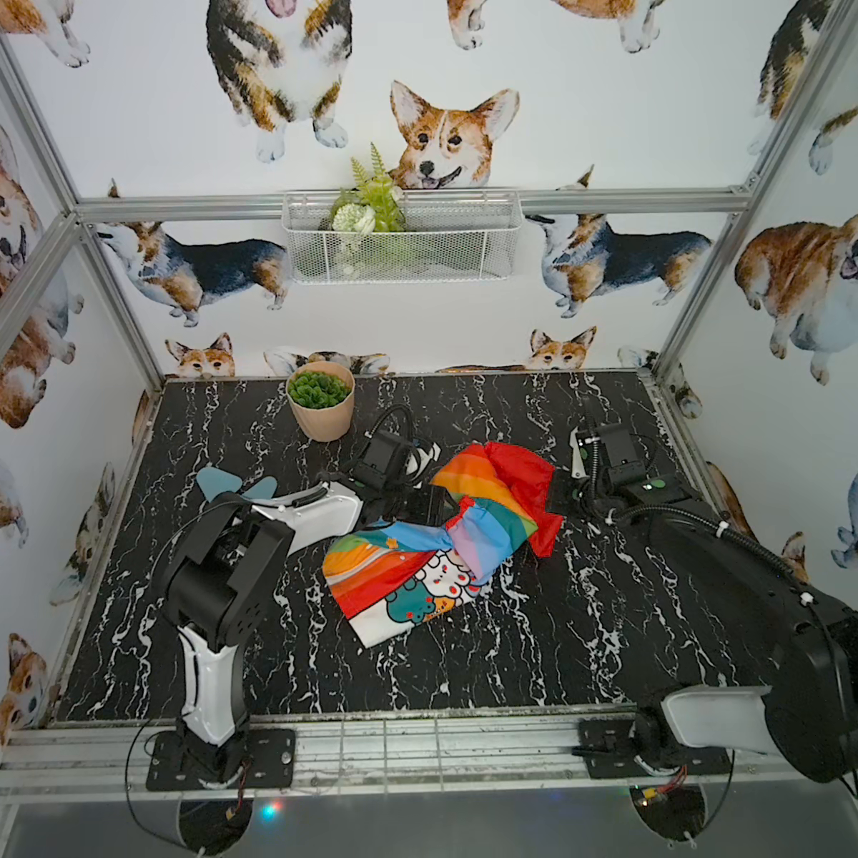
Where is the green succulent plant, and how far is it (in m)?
(312, 390), 1.040 m
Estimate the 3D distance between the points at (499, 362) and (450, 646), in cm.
67.7
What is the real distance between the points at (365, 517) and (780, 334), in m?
0.78
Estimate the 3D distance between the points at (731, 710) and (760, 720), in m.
0.05
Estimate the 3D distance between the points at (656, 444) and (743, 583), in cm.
67.1
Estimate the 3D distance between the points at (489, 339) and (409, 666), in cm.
72.1
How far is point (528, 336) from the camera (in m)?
1.22
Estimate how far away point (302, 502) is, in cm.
60.4
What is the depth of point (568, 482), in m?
0.79
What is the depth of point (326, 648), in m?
0.85
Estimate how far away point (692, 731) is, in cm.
61.7
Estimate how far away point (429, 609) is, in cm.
85.8
